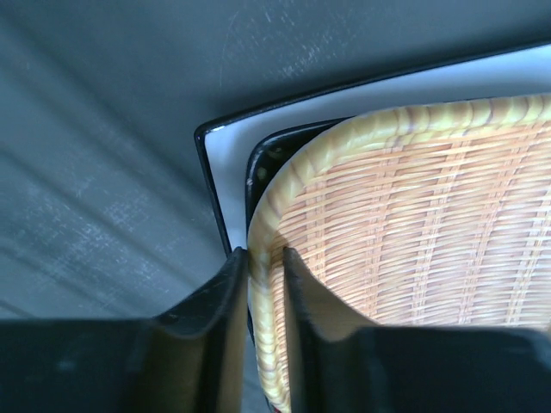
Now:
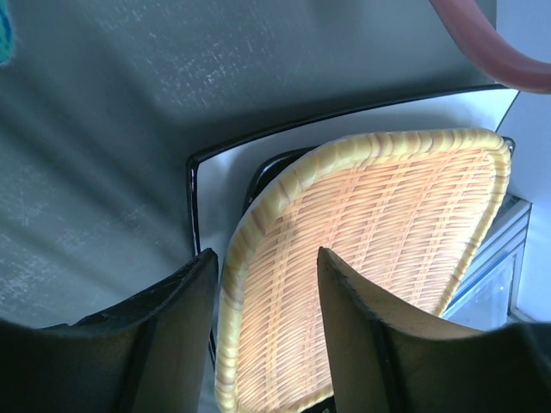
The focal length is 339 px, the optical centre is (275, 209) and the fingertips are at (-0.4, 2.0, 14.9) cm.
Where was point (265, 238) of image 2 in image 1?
[286, 223]
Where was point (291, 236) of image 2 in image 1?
[323, 223]
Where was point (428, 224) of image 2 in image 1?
[521, 219]
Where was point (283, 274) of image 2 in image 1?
[322, 265]
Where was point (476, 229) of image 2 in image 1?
out of view
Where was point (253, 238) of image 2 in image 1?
[269, 222]
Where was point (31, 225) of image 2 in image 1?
[83, 197]
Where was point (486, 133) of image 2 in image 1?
out of view
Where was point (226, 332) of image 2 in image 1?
[258, 317]
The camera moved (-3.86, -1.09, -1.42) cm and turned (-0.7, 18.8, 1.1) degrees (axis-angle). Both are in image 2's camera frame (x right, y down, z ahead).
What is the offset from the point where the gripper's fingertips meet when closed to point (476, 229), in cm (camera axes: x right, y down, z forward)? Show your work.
Same point in image 1: out of view, so can't triangulate
Estimated depth ≈ 23.6 cm
Right of the camera ≈ 14.2 cm
Down from the camera ≈ 1.4 cm
From the fingertips = (right, down, depth) - fingertips = (14.2, 1.4, 23.6) - (-0.4, 2.0, 14.9) = (14.6, -0.6, 8.7) cm
Between the fingers? no
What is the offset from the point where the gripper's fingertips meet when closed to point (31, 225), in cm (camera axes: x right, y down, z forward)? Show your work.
Same point in image 1: (83, 197)
Lens distortion: small
Corrected for the turn = (83, 197) rotated by (0.7, -18.8, -1.1) degrees = (-106, 195)
Disparity in x = -106 - 31 = -137 px
Pixels from centre = -106 - 275 = -381 px
Depth = (focal length · move right - pixels from centre · move ahead) / disparity = (339 · (-3.86) - (-381) · (-1.42)) / (-137) = (-1308.54 - 541.02) / (-137) = -1849.56 / (-137) = 13.5 cm
Right of the camera ≈ -9.9 cm
Down from the camera ≈ 0.7 cm
From the fingertips = (right, down, depth) - fingertips = (-9.9, 0.7, 13.5) - (-0.4, 2.0, 14.9) = (-9.5, -1.3, -1.4) cm
Between the fingers? no
